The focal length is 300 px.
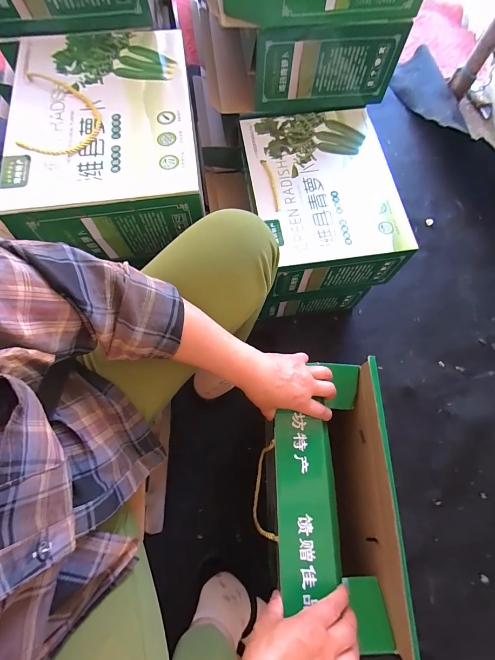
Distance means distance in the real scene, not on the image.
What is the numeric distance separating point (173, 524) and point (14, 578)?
52.8cm

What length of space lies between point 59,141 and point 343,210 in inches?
18.40

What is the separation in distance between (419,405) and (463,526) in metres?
0.248

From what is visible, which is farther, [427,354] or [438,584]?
[427,354]

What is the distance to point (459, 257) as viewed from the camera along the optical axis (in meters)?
0.837

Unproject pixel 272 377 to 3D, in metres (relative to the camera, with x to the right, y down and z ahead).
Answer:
(0.031, 0.061, 0.388)

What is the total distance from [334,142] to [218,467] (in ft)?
2.434

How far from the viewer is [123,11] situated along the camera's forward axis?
49.3cm

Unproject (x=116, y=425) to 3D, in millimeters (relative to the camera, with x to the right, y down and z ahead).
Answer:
(-166, 122, 387)

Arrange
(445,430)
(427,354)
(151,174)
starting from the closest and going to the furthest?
1. (151,174)
2. (445,430)
3. (427,354)

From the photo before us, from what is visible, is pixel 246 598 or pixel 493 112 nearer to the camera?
pixel 246 598

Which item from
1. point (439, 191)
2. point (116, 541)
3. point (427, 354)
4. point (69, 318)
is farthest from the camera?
point (439, 191)

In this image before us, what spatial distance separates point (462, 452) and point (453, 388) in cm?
14.3

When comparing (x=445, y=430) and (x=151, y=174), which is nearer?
(x=151, y=174)

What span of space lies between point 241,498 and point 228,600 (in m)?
0.175

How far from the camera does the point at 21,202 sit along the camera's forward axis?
38.8 cm

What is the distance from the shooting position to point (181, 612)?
21.46 inches

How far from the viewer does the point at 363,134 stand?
649mm

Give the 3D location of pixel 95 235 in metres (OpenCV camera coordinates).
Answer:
(-0.219, -0.137, 0.438)

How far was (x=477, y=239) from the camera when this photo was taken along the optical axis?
2.867 ft

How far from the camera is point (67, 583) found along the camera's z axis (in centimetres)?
27.6

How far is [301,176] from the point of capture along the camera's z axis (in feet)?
1.930

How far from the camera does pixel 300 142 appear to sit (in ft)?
2.020
